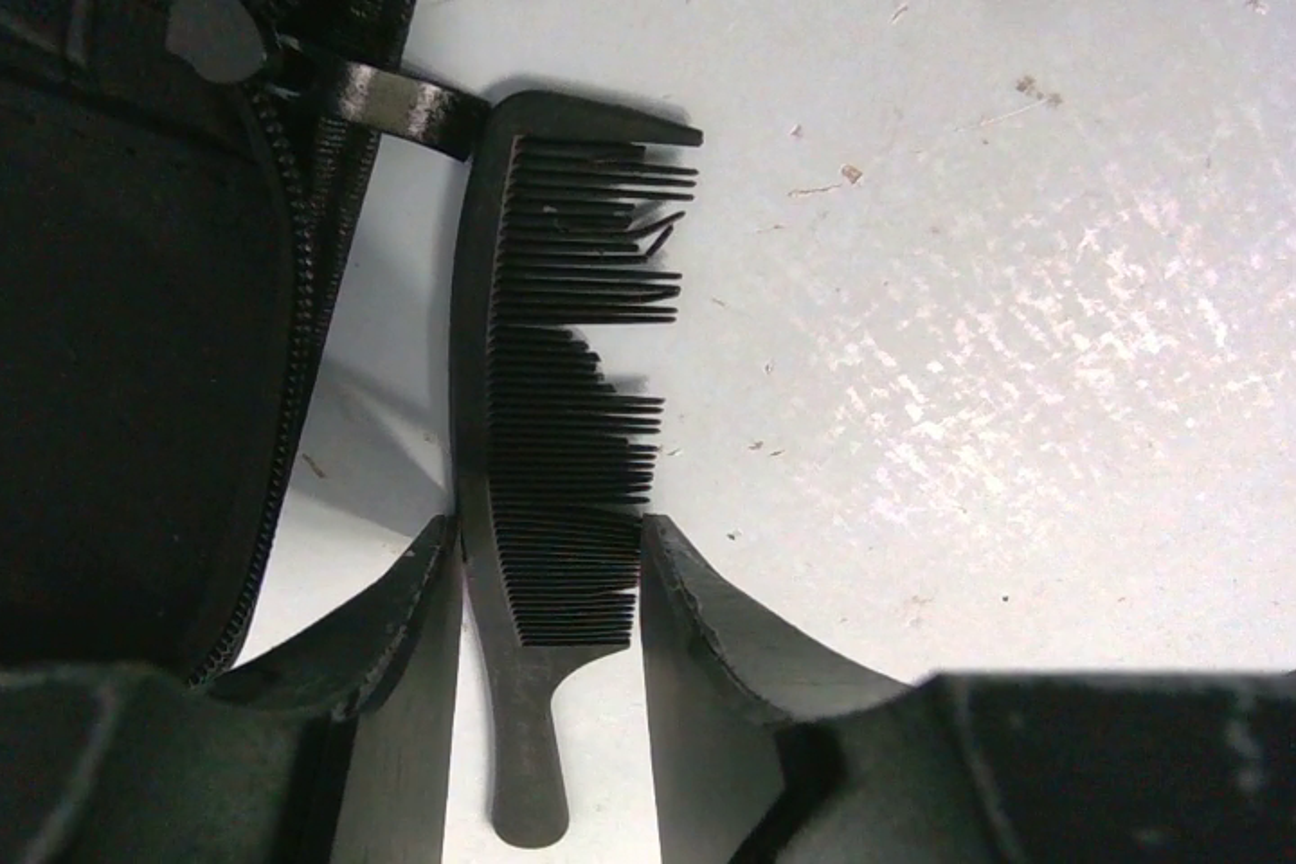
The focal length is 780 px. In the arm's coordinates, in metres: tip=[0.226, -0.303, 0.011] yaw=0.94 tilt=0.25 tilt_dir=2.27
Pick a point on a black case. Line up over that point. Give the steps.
Black case: pixel (76, 233)
Where the gripper would land: (558, 532)
Gap right in the picture: about -0.060 m
Gap up in the picture: about 0.068 m
Picture right, in the arm's axes = (cos(yaw), sin(yaw)) = (cos(0.94), sin(0.94)) = (0.590, 0.808)
Picture up, in the arm's axes = (-sin(yaw), cos(yaw)) = (-0.808, 0.590)
Move = gap right * picture right + gap up * picture up = -0.060 * (0.590, 0.808) + 0.068 * (-0.808, 0.590) = (-0.090, -0.008) m
Goal = tip + move = (0.226, -0.303) + (-0.090, -0.008) = (0.136, -0.311) m
Distance to move = sqrt((-0.090)^2 + (-0.008)^2) = 0.090 m
Lined up before the move (within 0.02 m)? 0.090 >= 0.02, so no
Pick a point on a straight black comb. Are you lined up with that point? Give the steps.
Straight black comb: pixel (575, 188)
Where the gripper would land: (558, 532)
Gap right in the picture: about 0.003 m
Gap up in the picture: about 0.067 m
Picture right, in the arm's axes = (cos(yaw), sin(yaw)) = (cos(0.94), sin(0.94)) = (0.590, 0.808)
Picture up, in the arm's axes = (-sin(yaw), cos(yaw)) = (-0.808, 0.590)
Move = gap right * picture right + gap up * picture up = 0.003 * (0.590, 0.808) + 0.067 * (-0.808, 0.590) = (-0.052, 0.042) m
Goal = tip + move = (0.226, -0.303) + (-0.052, 0.042) = (0.174, -0.261) m
Distance to move = sqrt((-0.052)^2 + 0.042^2) = 0.067 m
Lined up (within 0.02 m)? 0.067 >= 0.02, so no
